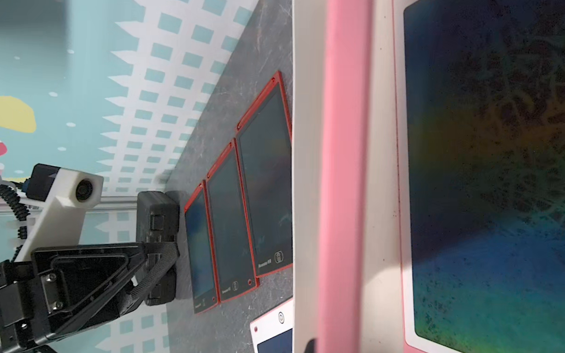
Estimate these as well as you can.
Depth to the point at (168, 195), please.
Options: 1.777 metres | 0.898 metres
0.898 metres

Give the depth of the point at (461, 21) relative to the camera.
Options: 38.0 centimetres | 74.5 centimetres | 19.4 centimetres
19.4 centimetres

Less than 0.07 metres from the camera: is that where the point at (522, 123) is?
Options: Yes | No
No

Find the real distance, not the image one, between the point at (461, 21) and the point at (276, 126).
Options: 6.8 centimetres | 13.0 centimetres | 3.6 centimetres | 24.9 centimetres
24.9 centimetres

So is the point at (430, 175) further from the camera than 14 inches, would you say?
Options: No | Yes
No

